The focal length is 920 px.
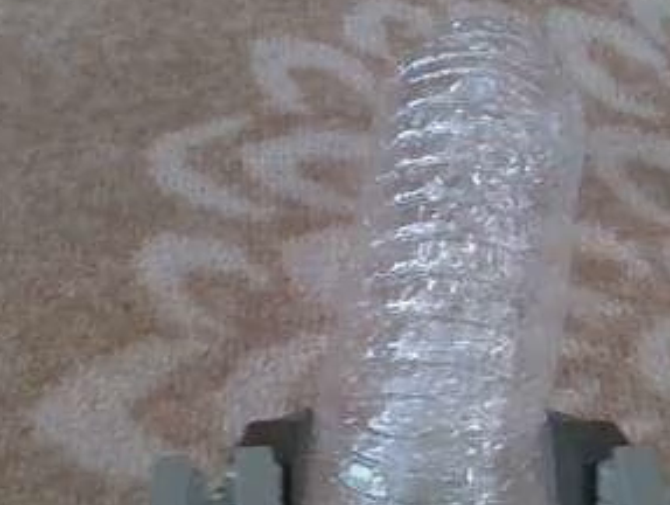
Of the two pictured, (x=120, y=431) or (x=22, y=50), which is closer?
(x=120, y=431)

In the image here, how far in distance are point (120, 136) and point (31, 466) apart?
0.12 meters

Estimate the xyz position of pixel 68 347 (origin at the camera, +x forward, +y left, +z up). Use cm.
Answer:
(26.9, 7.7, -2.7)

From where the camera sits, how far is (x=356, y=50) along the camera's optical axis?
0.34 metres

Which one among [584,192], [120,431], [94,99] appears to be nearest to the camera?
[120,431]

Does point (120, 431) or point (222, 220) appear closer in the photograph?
point (120, 431)

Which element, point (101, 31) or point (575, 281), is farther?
point (101, 31)

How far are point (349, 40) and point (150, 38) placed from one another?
0.248 ft

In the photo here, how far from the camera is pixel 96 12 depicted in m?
0.36

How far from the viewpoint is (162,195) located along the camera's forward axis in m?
0.30

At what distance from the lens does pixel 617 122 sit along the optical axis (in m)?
0.31

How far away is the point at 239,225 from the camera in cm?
29.3

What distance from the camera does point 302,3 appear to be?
359 millimetres

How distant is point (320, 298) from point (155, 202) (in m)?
0.07

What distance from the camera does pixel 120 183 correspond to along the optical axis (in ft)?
1.00

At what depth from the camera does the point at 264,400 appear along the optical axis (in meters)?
0.26

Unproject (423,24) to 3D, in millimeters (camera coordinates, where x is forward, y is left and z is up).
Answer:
(348, -34, 87)

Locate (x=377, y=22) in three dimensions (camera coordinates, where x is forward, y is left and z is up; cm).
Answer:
(35.0, -1.6, 8.9)

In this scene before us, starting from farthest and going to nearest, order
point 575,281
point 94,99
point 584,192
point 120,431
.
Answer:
1. point 94,99
2. point 584,192
3. point 575,281
4. point 120,431

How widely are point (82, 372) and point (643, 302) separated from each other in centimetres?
16.4

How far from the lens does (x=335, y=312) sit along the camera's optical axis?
27.2 centimetres

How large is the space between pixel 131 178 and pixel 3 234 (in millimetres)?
44

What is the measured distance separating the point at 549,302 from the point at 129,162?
14.8 cm
